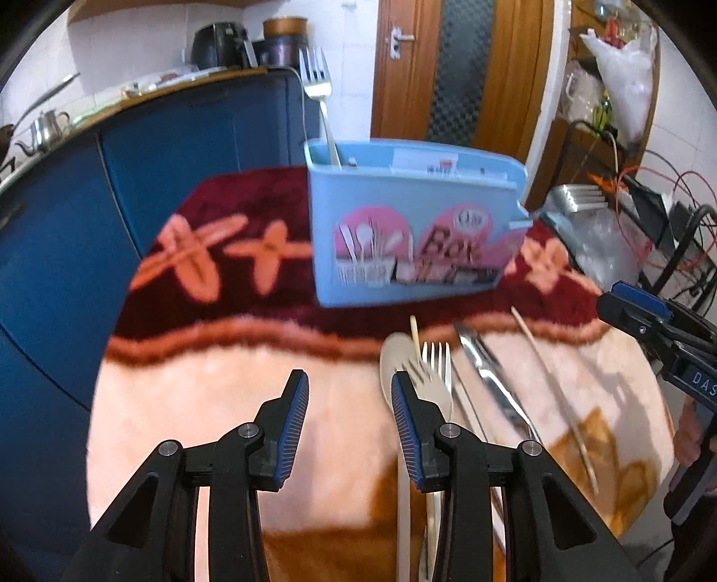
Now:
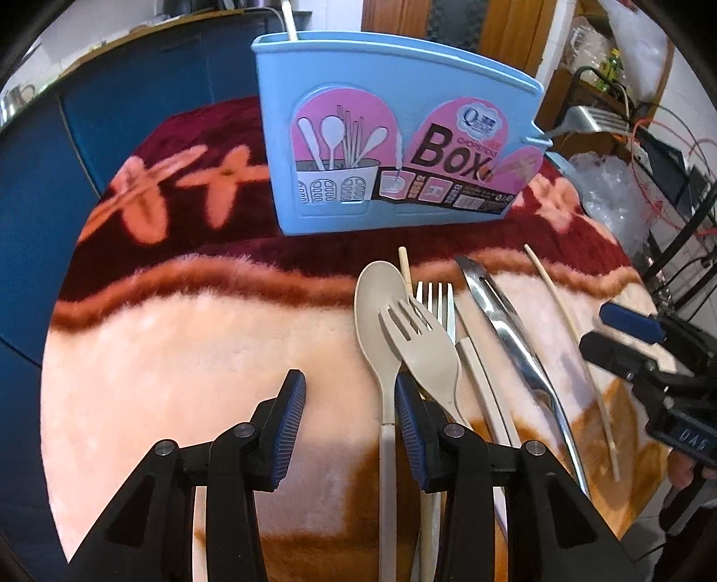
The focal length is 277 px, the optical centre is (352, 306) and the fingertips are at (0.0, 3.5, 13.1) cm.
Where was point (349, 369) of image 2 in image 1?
[374, 410]
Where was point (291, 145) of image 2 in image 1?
[333, 243]
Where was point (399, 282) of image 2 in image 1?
[411, 347]
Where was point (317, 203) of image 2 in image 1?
[350, 284]
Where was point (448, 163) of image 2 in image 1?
[447, 252]
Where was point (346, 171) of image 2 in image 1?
[373, 263]
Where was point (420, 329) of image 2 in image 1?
[424, 380]
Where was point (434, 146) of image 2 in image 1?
[436, 241]
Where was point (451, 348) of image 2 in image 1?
[447, 393]
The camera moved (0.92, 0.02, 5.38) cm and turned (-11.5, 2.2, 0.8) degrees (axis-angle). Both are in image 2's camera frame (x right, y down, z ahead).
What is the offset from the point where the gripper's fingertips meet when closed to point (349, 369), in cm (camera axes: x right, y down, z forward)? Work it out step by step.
In image 1: (374, 410)
Lens distortion: too large to triangulate
Depth by eye ~ 12.6 cm
Right of the camera = (x - centre x) * depth / focal length = (349 - 352) * 12.6 / 277 = -0.1 cm
Down from the camera = (y - centre y) * depth / focal length = (369 - 306) * 12.6 / 277 = 2.9 cm
Offset = (right, down, depth) - fingertips = (-0.1, 2.9, 12.6) - (0.0, 3.5, 13.1) = (-0.1, -0.6, -0.5) cm
Between the fingers? yes
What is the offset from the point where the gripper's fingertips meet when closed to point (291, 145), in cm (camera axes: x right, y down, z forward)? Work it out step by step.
In image 1: (333, 243)
Lens distortion: too large to triangulate
Depth by eye ~ 11.2 cm
Right of the camera ~ -2.9 cm
Down from the camera ~ -7.6 cm
Offset = (right, down, depth) - fingertips = (-2.9, -7.6, 11.2) - (0.0, 3.5, 13.1) = (-2.9, -11.1, -1.9) cm
Between the fingers? no
